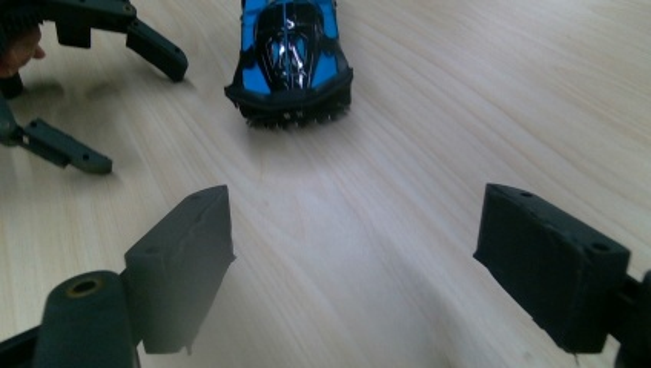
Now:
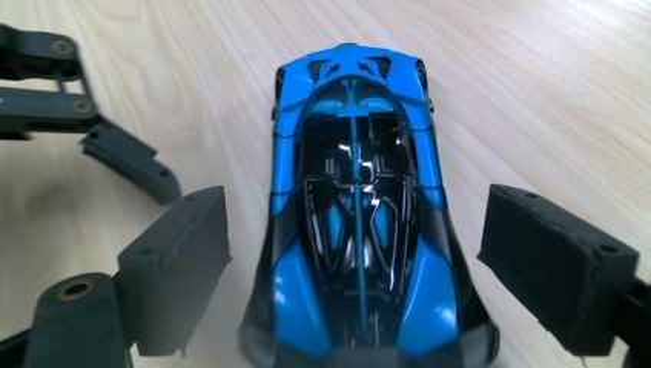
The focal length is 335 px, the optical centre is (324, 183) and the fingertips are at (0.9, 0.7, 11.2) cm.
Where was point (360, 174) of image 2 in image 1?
[289, 25]
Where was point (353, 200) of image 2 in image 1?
[284, 37]
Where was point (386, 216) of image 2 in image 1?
[303, 43]
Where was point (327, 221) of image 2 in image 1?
[271, 50]
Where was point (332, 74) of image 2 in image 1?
out of view
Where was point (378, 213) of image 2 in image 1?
[298, 42]
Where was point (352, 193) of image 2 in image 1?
[283, 35]
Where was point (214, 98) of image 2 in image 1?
[203, 27]
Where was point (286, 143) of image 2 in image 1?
[249, 28]
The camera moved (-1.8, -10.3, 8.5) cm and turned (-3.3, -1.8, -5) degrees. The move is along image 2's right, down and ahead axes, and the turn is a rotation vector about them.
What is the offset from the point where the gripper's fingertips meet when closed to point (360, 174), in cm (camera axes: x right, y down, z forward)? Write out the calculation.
Match in image 1: (289, 25)
Lens distortion: small
Corrected for the turn = (289, 25) rotated by (3.3, 1.8, 5) degrees = (314, -1)
Disparity in y = -1 - 174 = -175 px
Pixels from centre = -1 - 183 = -184 px
Depth = (focal length · move down - pixels from centre · move ahead) / disparity = (335 · (-10.3) - (-184) · 8.5) / (-175) = (-3450.5 - (-1564)) / (-175) = -1886.5 / (-175) = 10.8 cm
Right of the camera = (x - centre x) · depth / focal length = (360 - 324) · 10.8 / 335 = 1.2 cm
Down from the camera = (y - centre y) · depth / focal length = (174 - 183) · 10.8 / 335 = -0.3 cm
Offset = (right, down, depth) - fingertips = (1.2, -0.3, 10.8) - (0.9, 0.7, 11.2) = (0.3, -1.0, -0.4) cm
Between the fingers? maybe
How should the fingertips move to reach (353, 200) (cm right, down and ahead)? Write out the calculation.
Match in image 1: (284, 37)
Lens distortion: small
Corrected for the turn = (284, 37) rotated by (3.3, 1.8, 5) degrees = (308, 11)
Disparity in y = 11 - 200 = -189 px
Pixels from centre = 11 - 183 = -172 px
Depth = (focal length · move down - pixels from centre · move ahead) / disparity = (335 · (-10.3) - (-172) · 8.5) / (-189) = (-3450.5 - (-1462)) / (-189) = -1988.5 / (-189) = 10.5 cm
Right of the camera = (x - centre x) · depth / focal length = (353 - 324) · 10.5 / 335 = 0.9 cm
Down from the camera = (y - centre y) · depth / focal length = (200 - 183) · 10.5 / 335 = 0.5 cm
Offset = (right, down, depth) - fingertips = (0.9, 0.5, 10.5) - (0.9, 0.7, 11.2) = (0.0, -0.2, -0.7) cm
Between the fingers? yes
